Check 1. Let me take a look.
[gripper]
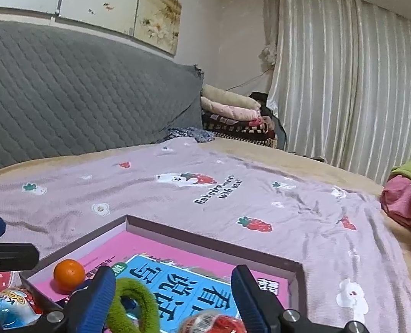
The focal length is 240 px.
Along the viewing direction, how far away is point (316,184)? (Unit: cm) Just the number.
83.0
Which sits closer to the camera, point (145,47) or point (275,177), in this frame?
point (275,177)
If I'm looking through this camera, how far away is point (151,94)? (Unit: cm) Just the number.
134.1
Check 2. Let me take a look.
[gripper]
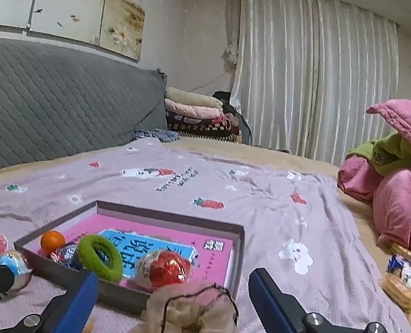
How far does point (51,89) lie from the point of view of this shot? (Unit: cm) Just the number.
87.3
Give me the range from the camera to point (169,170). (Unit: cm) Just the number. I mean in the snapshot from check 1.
73.7
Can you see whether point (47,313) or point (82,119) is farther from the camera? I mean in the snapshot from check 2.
point (82,119)
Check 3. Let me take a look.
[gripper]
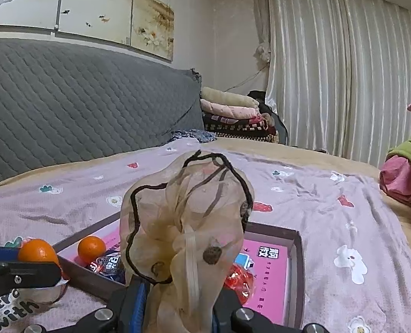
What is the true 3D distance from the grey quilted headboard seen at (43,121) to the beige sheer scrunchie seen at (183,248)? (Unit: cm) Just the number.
91.6
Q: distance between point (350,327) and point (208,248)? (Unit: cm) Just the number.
24.7
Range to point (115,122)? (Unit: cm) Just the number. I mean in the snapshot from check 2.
135.2
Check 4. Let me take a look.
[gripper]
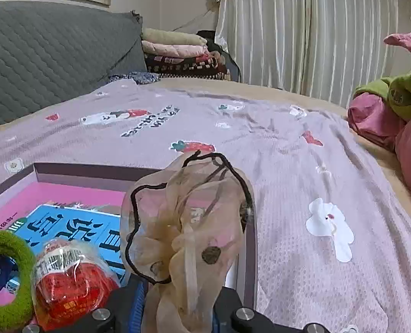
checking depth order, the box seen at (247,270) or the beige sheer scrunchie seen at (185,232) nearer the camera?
beige sheer scrunchie
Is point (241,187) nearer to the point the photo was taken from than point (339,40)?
Yes
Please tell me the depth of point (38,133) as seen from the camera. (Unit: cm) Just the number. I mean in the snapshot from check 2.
81.1
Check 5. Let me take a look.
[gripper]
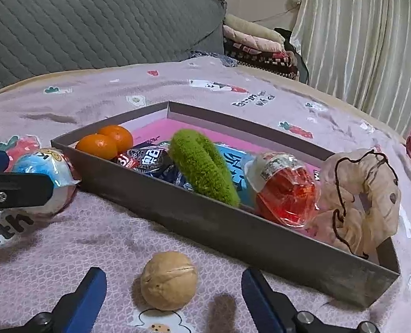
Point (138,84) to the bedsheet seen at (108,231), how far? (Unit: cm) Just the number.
48.7
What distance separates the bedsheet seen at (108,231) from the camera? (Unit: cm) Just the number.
15.0
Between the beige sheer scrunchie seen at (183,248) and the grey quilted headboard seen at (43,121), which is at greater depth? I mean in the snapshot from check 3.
grey quilted headboard
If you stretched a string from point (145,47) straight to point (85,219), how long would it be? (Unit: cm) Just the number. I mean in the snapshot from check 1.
153.1
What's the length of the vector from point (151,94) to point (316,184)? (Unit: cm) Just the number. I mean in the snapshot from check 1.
101.8
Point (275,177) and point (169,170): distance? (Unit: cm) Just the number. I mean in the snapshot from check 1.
37.7
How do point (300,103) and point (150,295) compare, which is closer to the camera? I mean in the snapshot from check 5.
point (150,295)
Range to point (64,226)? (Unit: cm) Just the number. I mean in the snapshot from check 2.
35.4
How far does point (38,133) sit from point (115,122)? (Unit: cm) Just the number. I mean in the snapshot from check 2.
57.4
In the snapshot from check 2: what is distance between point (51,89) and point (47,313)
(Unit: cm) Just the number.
111.4
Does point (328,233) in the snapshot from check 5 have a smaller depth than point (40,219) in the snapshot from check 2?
Yes
